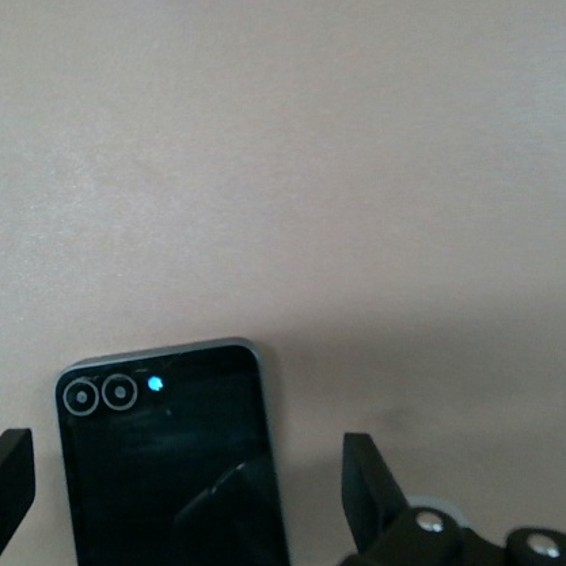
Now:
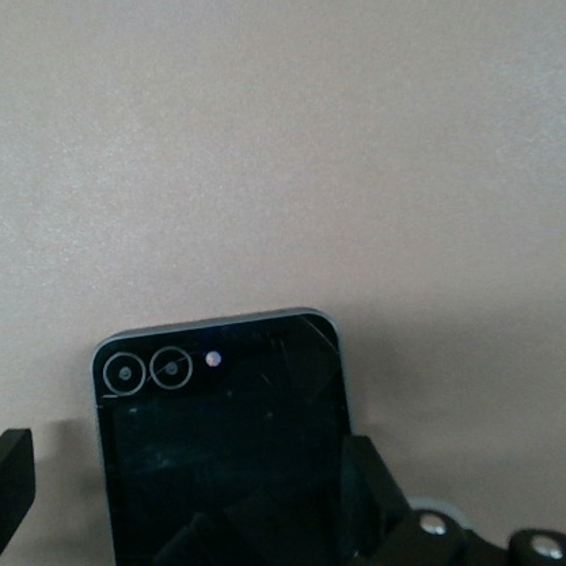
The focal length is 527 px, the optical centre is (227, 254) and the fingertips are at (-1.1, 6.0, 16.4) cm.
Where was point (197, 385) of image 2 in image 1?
[142, 405]
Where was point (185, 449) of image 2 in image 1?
[134, 459]
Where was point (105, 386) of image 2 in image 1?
[65, 408]
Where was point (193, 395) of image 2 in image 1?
[139, 414]
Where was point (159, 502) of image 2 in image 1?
[114, 504]
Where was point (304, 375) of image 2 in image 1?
[234, 393]
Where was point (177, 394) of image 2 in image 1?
[125, 413]
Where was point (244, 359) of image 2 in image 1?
[180, 383]
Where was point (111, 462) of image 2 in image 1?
[72, 470]
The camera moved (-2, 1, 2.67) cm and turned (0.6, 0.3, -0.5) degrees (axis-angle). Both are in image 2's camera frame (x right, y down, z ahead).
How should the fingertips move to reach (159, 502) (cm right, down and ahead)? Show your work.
Same point in image 1: (114, 504)
Lens distortion: small
Without the rotation = (114, 504) rotated by (-0.6, -0.3, 0.5) degrees = (108, 510)
Shift in x = 108 - 159 = -51 px
Pixels from centre = 108 - 227 = -119 px
Depth = (focal length * move right - pixels from centre * move ahead) / shift = (527 * (-2) - (-119) * 2.67) / (-51) = (-1054 - (-317.73)) / (-51) = -736.27 / (-51) = 14.4 cm
Right of the camera = (x - centre x) * depth / focal length = (159 - 227) * 14.4 / 527 = -1.9 cm
Down from the camera = (y - centre y) * depth / focal length = (502 - 254) * 14.4 / 527 = 6.8 cm
Offset = (right, down, depth) - fingertips = (-1.9, 6.8, 14.4) - (-1.1, 6.0, 16.4) = (-0.8, 0.8, -2.0) cm
Would closing now pinch that exact spot? yes
